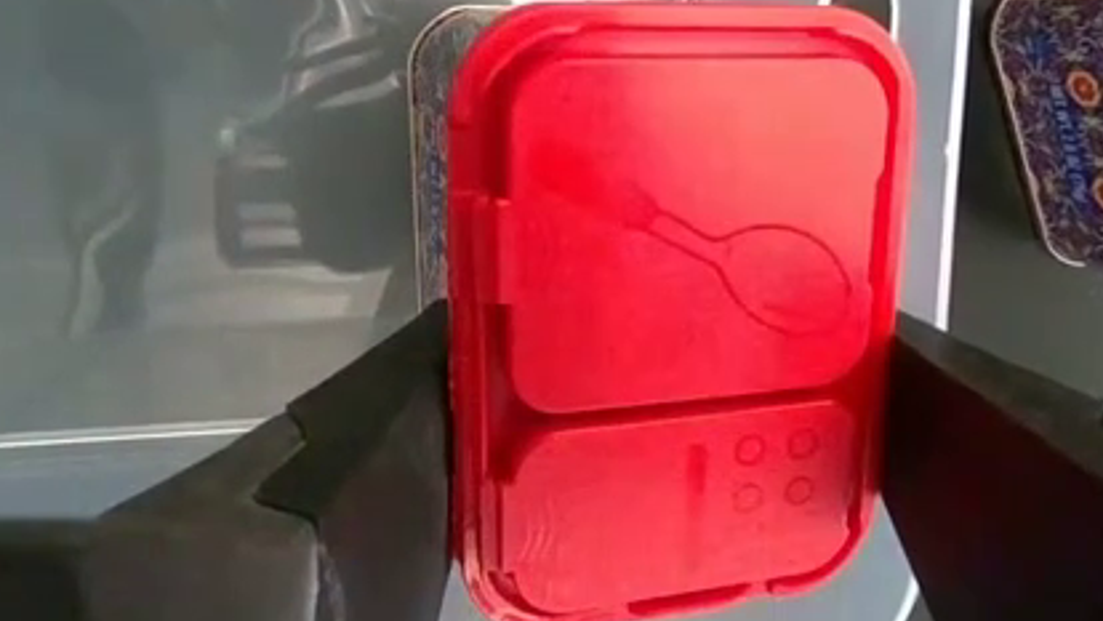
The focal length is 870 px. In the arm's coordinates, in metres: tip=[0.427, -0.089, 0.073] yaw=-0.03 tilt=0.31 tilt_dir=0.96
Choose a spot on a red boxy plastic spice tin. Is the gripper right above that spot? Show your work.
Red boxy plastic spice tin: at (686, 131)
Spot straight below the gripper: (662, 338)
Error right in the picture ≈ -0.005 m, after correcting for the viewing angle (in raw pixels, the point is right of the landing spot)
Error up in the picture ≈ 0.027 m
Picture right, in the arm's axes = (cos(yaw), sin(yaw)) = (cos(-0.03), sin(-0.03)) = (1.000, -0.030)
Picture up, in the arm's axes = (-sin(yaw), cos(yaw)) = (0.030, 1.000)
Move = error right * picture right + error up * picture up = -0.005 * (1.000, -0.030) + 0.027 * (0.030, 1.000) = (-0.004, 0.027) m
Goal = tip + move = (0.427, -0.089) + (-0.004, 0.027) = (0.423, -0.062) m
Distance to move = sqrt((-0.004)^2 + 0.027^2) = 0.027 m
Lined up (within 0.02 m)? 0.027 >= 0.02, so no
